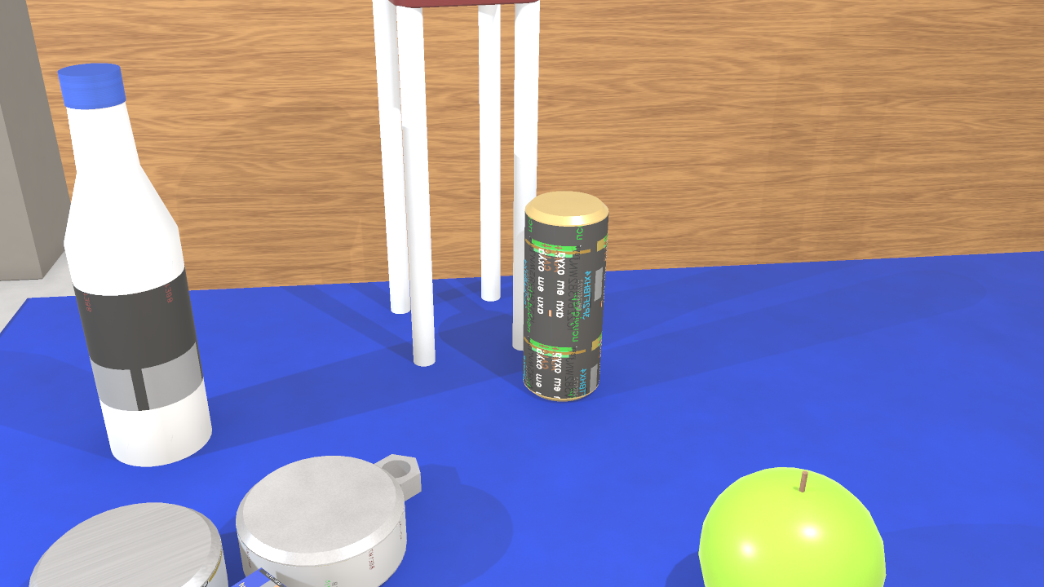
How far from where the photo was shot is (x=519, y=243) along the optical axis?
0.645 meters

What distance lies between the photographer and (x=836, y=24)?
910 millimetres

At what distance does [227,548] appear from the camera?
1.611ft

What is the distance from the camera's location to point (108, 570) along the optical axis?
42.7 cm

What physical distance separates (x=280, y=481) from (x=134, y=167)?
0.612ft

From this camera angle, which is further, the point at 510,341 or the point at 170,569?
the point at 510,341

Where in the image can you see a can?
(324, 523)

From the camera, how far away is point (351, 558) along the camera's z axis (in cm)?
44.2

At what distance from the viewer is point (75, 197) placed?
0.494 m

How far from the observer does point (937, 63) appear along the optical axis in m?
0.941

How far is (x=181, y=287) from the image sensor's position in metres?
0.529

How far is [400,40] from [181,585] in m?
0.330

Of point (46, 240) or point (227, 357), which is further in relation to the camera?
point (46, 240)

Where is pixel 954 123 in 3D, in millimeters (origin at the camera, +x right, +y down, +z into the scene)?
(458, -180, 974)

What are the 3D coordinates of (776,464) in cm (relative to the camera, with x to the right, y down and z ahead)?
(15.5, 10.4, 56.2)

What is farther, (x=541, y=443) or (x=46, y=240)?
(x=46, y=240)

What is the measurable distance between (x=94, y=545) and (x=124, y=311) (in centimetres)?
12.9

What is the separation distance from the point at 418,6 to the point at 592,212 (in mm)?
161
